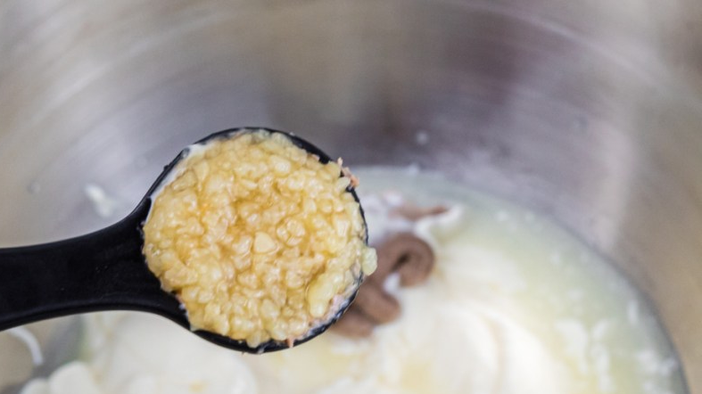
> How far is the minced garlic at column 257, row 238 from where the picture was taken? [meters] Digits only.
0.169
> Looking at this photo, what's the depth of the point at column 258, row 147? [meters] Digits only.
0.174
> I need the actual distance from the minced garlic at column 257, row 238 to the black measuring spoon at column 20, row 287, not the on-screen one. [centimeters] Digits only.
3.2
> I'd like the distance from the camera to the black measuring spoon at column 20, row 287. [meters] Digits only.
0.165
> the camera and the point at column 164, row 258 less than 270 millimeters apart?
Yes.
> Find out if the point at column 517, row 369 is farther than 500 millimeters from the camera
No.
